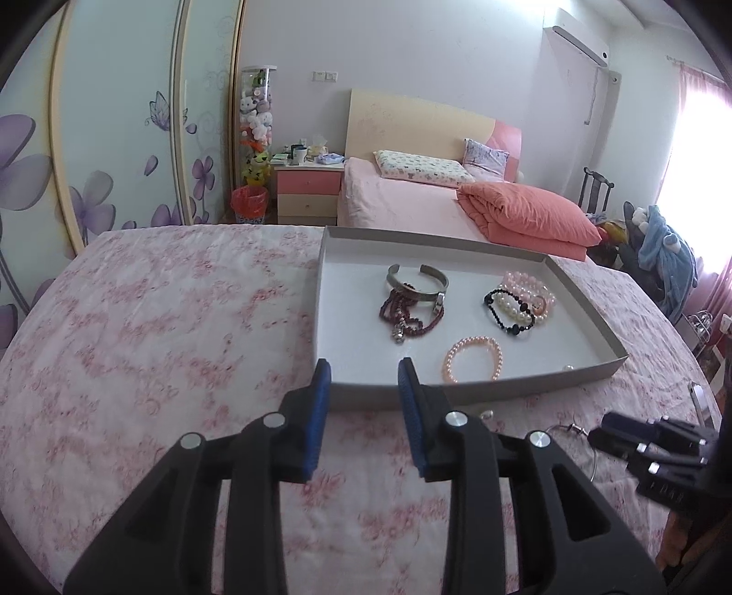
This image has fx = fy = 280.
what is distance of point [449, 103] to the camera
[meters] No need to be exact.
about 1.77 meters
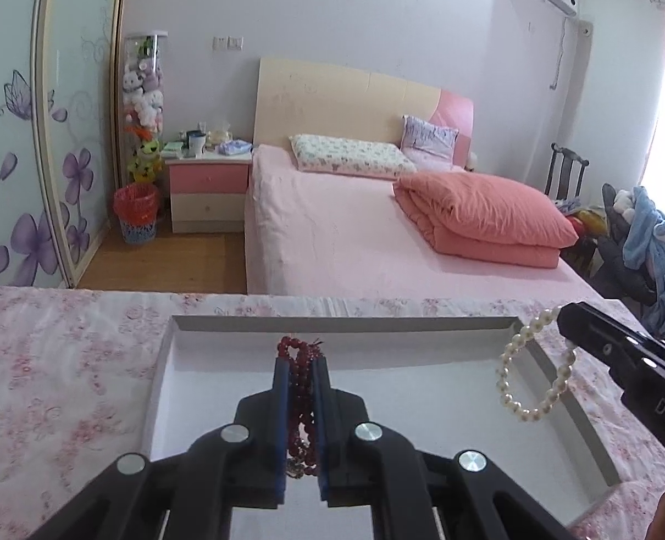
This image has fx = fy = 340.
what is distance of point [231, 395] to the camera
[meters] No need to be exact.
about 0.22 meters
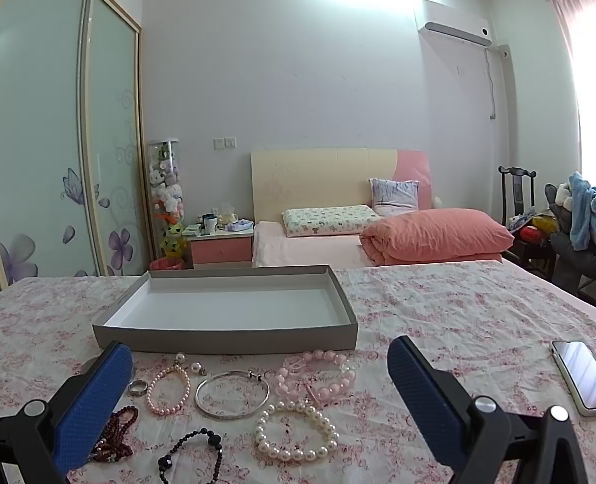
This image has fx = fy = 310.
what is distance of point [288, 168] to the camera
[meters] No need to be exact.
about 2.34 meters
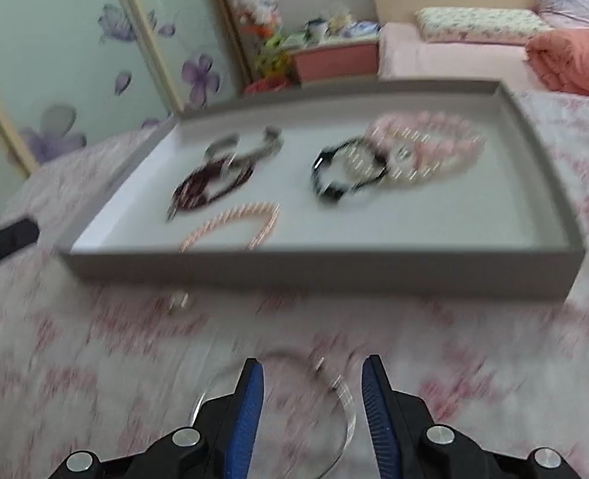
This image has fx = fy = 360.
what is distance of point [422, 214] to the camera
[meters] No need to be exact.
about 0.20 meters
